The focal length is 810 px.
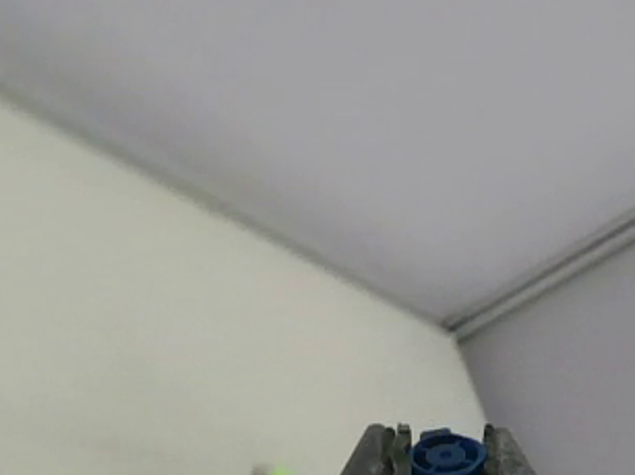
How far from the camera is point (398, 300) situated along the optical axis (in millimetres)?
892

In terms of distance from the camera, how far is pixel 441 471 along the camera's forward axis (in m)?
0.12

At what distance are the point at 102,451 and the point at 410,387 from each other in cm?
40.5

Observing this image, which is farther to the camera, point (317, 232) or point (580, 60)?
point (317, 232)

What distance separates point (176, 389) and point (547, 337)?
21.22 inches

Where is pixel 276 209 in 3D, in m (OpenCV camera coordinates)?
(-0.034, -0.023, 0.741)

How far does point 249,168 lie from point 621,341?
464 millimetres

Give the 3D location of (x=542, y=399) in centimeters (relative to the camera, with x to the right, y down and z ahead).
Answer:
(26.1, 18.7, 90.4)

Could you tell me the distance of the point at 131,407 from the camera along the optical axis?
486 mm

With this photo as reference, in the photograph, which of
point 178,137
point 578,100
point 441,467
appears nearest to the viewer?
point 441,467

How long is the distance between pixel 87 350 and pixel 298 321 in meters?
0.24

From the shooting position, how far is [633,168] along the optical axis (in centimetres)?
82.4

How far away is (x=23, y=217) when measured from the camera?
51.4cm

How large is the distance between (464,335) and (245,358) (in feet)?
1.44

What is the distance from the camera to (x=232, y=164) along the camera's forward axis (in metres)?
0.69

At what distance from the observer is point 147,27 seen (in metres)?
0.57

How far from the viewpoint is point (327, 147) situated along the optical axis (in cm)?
69.9

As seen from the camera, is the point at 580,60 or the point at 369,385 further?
the point at 369,385

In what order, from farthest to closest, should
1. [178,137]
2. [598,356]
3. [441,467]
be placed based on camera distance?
1. [598,356]
2. [178,137]
3. [441,467]

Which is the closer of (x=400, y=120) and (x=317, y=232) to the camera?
(x=400, y=120)

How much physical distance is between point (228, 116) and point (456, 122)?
0.20m

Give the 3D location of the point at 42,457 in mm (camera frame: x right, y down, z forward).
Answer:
(-136, 111, 418)

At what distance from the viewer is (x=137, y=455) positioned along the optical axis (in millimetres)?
467
